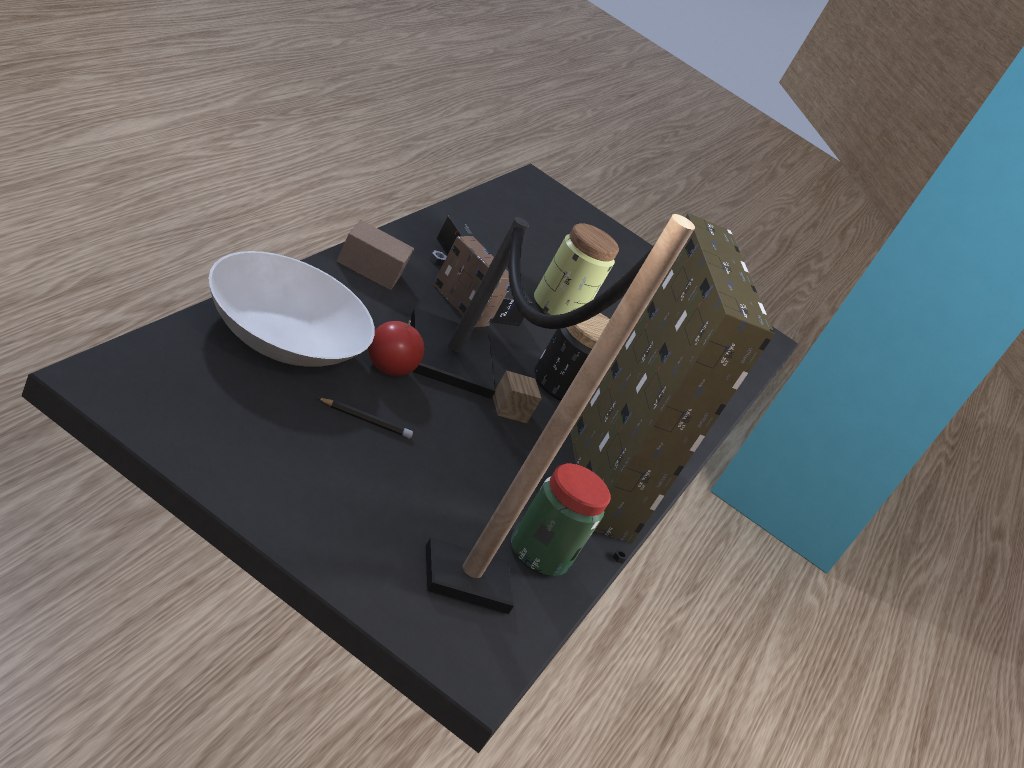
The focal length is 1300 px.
The camera is separated from the box at pixel [375, 254] by 1.57 meters.
The jar at pixel [560, 519] and the box at pixel [375, 254] are 0.49 meters apart.
The distance between the lens and the block at pixel [516, 397] is 1.46 meters.
The distance from the camera to the jar at pixel [560, 519] is 1.24 meters.
Between the surface at [857, 693] and the surface at [277, 330], the greater distance from the camera belongs to the surface at [857, 693].
The front-to-back separation from the surface at [77, 686] back to the surface at [122, 21] is 1.76 meters.
Comparing the surface at [145, 209] and the surface at [552, 365], the more distant object is the surface at [145, 209].
The estimated depth of the surface at [517, 537] from the camera is 1.27 meters.
